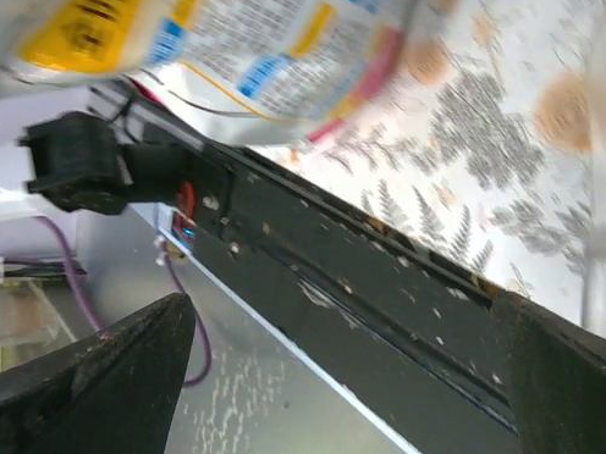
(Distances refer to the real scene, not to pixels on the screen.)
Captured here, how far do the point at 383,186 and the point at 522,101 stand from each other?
11.7 centimetres

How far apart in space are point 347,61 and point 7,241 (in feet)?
2.30

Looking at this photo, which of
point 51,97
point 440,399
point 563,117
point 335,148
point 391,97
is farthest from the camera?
point 51,97

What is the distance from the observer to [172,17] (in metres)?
0.24

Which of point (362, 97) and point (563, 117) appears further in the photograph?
point (362, 97)

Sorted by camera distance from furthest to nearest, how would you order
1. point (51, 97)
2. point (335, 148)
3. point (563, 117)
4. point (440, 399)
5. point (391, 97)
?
point (51, 97) → point (335, 148) → point (391, 97) → point (440, 399) → point (563, 117)

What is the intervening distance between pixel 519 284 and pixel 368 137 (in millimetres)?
156

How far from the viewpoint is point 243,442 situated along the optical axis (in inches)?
20.94

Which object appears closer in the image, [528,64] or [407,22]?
[528,64]

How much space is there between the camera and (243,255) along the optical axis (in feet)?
1.69

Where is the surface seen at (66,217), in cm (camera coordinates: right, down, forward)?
(-36.6, -1.4, 85.2)

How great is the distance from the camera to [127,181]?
1.728 feet

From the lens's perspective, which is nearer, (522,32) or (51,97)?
(522,32)

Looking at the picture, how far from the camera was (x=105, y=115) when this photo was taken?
758 mm

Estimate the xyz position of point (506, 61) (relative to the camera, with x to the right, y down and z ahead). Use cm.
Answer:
(12.1, -9.8, 30.4)

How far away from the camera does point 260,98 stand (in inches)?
11.65

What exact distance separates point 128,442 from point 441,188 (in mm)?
277

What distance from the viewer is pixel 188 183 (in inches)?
22.78

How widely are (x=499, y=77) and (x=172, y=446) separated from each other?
565 mm

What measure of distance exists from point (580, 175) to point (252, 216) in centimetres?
30.4

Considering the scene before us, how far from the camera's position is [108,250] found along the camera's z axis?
778mm

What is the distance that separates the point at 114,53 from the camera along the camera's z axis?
24.6 centimetres

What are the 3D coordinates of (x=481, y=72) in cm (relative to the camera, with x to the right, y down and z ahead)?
(11.0, -9.5, 31.7)
